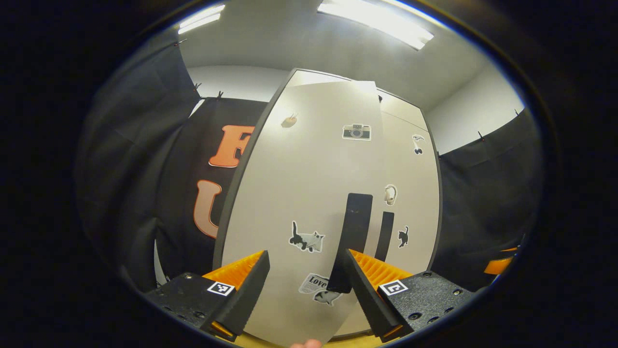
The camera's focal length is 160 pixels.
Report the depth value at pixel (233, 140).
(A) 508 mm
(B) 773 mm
(B) 773 mm

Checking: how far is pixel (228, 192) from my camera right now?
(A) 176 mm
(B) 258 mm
(B) 258 mm

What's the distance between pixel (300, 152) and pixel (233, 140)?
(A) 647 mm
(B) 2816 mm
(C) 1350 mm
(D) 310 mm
(A) 647 mm

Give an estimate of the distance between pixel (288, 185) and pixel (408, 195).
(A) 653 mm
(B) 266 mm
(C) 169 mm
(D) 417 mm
(B) 266 mm

